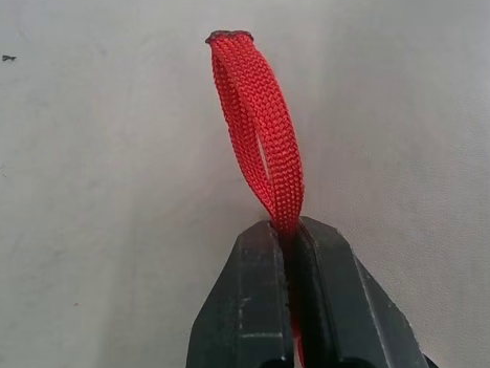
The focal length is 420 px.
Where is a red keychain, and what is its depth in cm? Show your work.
Pixel: (260, 115)
Opposite edges: (233, 32), (292, 239)
Size in pixels = √((292 - 233)² + (239 - 32)²) = 215 px
Real size ≈ 4.5 cm
Depth = focal length · real size / size in pixels = 420 · 4.5 / 215 = 8.8 cm
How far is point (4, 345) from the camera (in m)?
0.097
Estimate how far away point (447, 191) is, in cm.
11.0
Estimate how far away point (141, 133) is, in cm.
11.6
